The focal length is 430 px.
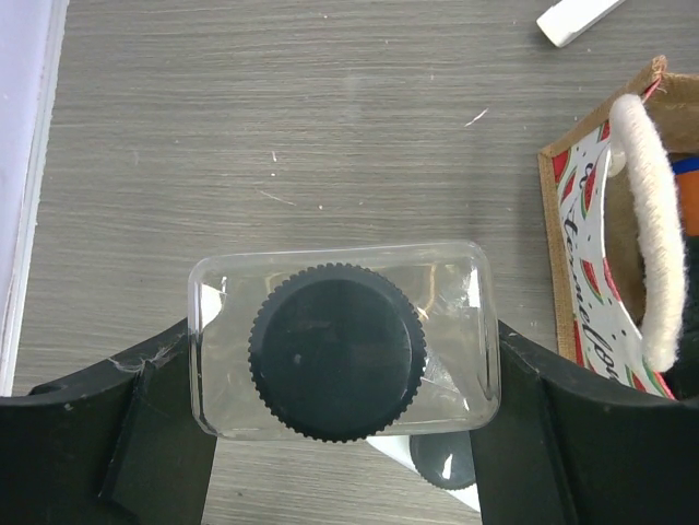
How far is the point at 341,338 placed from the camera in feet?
0.28

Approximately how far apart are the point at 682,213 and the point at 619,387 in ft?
1.00

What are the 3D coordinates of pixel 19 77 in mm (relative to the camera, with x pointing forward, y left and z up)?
(457, 356, 201)

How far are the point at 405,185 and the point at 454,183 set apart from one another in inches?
1.68

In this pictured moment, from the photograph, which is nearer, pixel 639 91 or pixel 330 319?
pixel 330 319

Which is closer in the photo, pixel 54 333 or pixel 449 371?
pixel 449 371

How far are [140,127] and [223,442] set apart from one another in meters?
0.31

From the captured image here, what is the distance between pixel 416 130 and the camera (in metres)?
0.38

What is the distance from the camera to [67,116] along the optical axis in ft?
1.43

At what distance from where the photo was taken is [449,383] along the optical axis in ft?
0.32

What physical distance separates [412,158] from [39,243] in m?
0.38

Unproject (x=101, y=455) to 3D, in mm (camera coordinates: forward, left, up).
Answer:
(67, 39, -30)

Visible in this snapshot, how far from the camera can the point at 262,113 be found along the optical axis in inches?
15.99

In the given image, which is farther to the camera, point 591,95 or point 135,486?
point 591,95

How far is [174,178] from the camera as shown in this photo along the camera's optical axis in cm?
41.1

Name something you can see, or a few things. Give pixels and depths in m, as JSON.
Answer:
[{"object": "black cap", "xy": [338, 352], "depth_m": 0.085}]

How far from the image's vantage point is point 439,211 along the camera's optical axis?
0.37m

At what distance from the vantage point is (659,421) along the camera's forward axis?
5.0 centimetres
